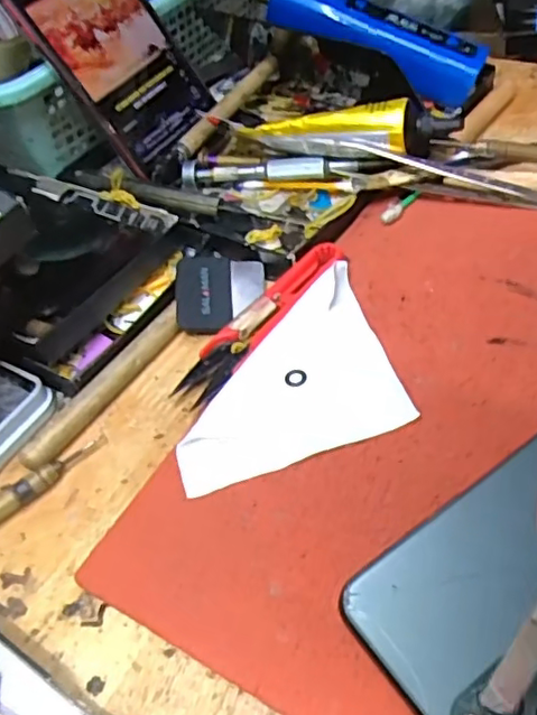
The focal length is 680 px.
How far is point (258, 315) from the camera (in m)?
0.29
